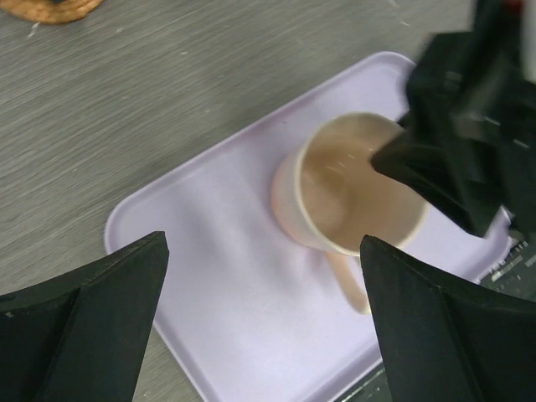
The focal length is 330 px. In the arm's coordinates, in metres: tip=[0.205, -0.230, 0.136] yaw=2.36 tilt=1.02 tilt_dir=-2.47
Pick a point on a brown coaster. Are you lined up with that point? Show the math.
Brown coaster: at (43, 12)
Going straight down, the gripper lands at: (236, 241)
Offset right in the image ≈ -0.153 m
Offset up in the image ≈ 0.173 m
Image right, in the arm's axes = (cos(yaw), sin(yaw)) = (cos(2.36), sin(2.36)) = (-0.710, 0.704)
Image up, in the arm's axes = (-sin(yaw), cos(yaw)) = (-0.704, -0.710)
Move = offset right * image right + offset up * image up = -0.153 * (-0.710, 0.704) + 0.173 * (-0.704, -0.710) = (-0.013, -0.231) m
Target = tip + move = (0.205, -0.230) + (-0.013, -0.231) = (0.192, -0.461) m
Length of the move = sqrt((-0.013)^2 + (-0.231)^2) = 0.231 m
Lined up (within 0.02 m)? 0.231 >= 0.02, so no
